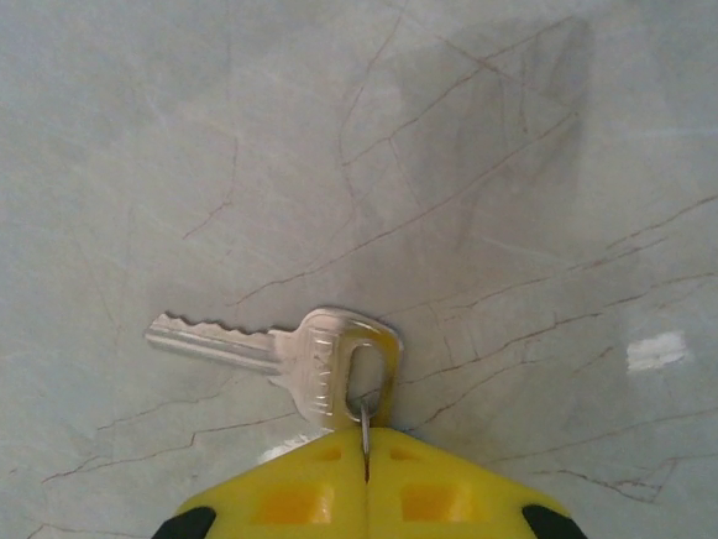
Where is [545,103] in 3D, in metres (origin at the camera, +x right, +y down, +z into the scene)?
(0.028, -0.025, 0.072)

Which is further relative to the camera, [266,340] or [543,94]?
[266,340]

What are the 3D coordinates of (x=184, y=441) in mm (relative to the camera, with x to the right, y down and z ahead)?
(-39, 39, 109)

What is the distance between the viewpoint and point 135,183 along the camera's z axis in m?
0.091

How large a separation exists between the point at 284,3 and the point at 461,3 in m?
0.027

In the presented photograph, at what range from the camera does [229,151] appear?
8.5cm

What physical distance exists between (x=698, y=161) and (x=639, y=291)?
0.82 inches

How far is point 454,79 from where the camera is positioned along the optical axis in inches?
2.90

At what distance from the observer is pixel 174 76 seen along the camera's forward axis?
8.3cm

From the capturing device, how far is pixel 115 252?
0.319 feet

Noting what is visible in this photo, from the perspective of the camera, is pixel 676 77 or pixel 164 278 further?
pixel 164 278

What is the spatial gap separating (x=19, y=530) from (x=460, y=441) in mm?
127

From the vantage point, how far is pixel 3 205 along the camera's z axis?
100mm

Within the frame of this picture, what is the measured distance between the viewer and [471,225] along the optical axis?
0.261 feet

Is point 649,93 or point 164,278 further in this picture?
point 164,278

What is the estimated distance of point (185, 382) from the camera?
0.338ft

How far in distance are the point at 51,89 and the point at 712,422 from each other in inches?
5.14

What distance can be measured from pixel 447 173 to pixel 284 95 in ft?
0.098

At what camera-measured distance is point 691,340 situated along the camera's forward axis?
3.04 inches

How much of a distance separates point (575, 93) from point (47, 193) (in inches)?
3.86

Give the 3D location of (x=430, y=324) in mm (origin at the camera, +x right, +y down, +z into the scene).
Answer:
(13, 10, 86)
